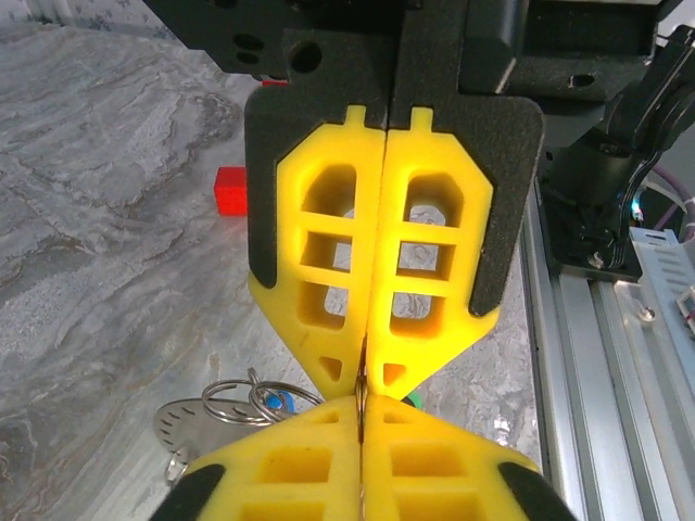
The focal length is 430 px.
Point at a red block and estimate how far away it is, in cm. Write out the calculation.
Pixel: (230, 183)
Opposite edges: (230, 167), (230, 215)
Size in pixels = 215 - 167 = 48 px
Real size ≈ 3.9 cm
Depth = focal length · real size / size in pixels = 430 · 3.9 / 48 = 34.9 cm
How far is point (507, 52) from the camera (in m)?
0.068
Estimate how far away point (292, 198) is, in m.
0.080
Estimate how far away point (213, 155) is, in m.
0.413
